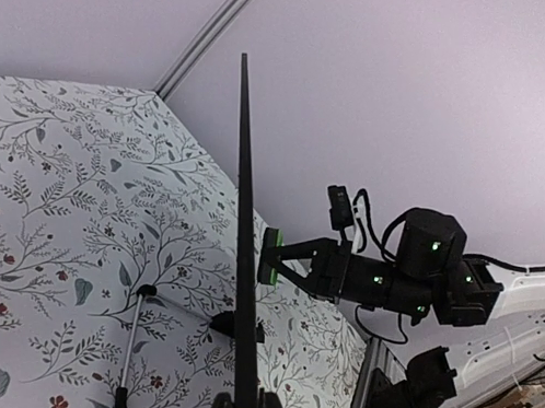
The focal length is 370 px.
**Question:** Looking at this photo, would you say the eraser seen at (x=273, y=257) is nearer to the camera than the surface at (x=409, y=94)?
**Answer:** yes

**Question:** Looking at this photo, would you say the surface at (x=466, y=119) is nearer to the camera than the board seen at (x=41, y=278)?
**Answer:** no

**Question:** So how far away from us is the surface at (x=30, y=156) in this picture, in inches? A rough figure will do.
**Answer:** It's about 15 inches away.

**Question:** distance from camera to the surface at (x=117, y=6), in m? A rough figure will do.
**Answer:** Close to 0.51 meters.

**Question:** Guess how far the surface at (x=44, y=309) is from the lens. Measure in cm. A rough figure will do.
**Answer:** About 28 centimeters from the camera.

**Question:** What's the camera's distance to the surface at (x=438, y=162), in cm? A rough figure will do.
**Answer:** It's about 66 centimeters away.

